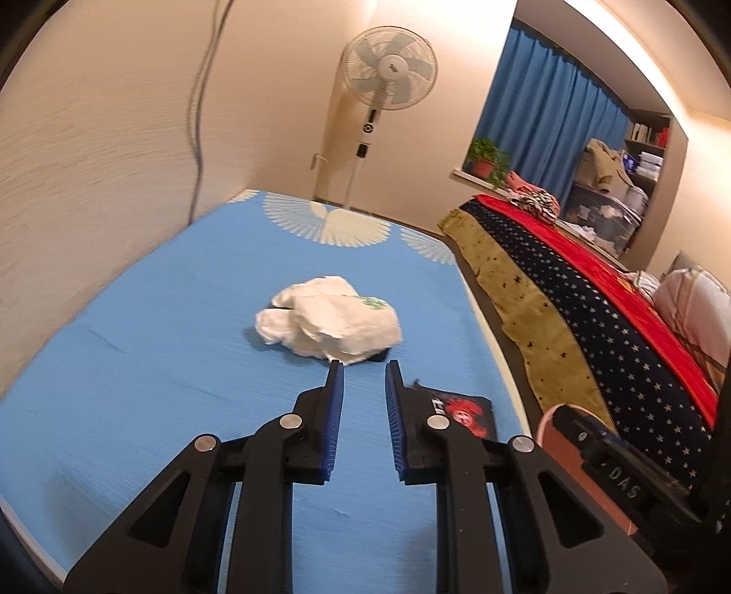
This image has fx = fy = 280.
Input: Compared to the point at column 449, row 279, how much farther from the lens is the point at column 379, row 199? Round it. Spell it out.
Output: one hundred twelve centimetres
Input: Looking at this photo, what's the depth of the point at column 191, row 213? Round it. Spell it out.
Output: thirty-seven centimetres
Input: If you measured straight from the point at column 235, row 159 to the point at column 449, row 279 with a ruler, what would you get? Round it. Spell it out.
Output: forty-six centimetres
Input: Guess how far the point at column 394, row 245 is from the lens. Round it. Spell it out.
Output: fifty-three centimetres
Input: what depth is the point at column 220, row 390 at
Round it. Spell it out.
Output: nineteen centimetres
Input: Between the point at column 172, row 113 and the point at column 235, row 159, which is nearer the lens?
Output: the point at column 172, row 113
